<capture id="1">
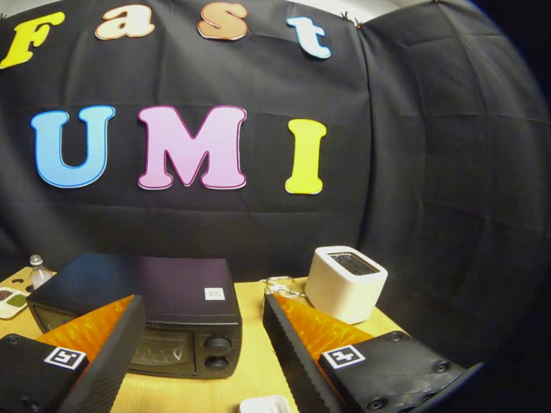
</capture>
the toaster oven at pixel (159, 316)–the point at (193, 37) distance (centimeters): 96
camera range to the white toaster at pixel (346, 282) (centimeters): 46
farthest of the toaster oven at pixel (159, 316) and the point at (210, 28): point at (210, 28)
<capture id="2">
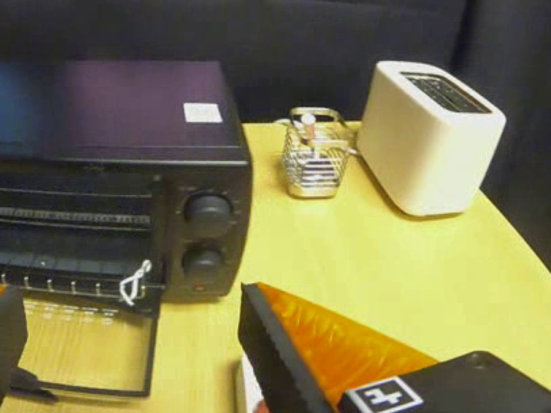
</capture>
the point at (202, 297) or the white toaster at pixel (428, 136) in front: point at (202, 297)
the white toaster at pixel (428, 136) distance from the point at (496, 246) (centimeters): 19
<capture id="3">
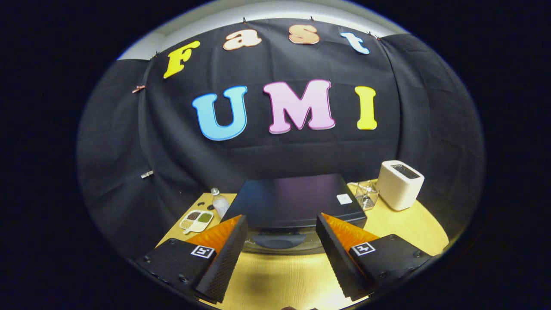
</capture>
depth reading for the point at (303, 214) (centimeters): 27
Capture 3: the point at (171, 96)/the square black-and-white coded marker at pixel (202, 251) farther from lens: point at (171, 96)
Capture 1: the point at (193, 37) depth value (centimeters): 66
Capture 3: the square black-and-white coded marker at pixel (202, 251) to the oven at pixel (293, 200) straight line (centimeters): 29
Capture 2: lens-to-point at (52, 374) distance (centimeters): 33
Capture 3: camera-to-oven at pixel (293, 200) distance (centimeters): 33
